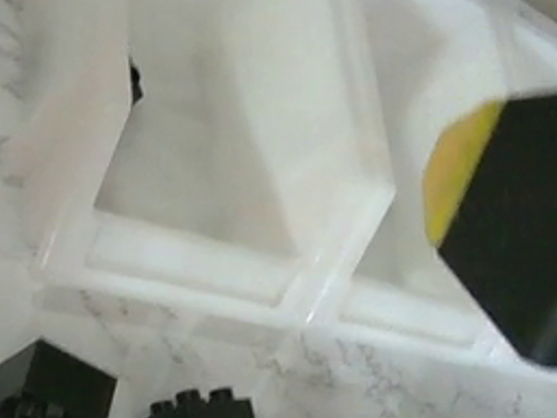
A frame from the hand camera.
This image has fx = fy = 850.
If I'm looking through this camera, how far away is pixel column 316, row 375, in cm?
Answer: Approximately 39.2 centimetres.
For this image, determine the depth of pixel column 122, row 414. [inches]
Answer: Approximately 12.2 inches.
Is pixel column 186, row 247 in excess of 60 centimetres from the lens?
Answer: No.
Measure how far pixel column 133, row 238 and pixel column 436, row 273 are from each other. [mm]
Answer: Approximately 198 millimetres.
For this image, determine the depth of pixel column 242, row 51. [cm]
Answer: Approximately 40.9 centimetres.
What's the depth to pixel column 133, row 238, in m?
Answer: Approximately 0.295 metres.
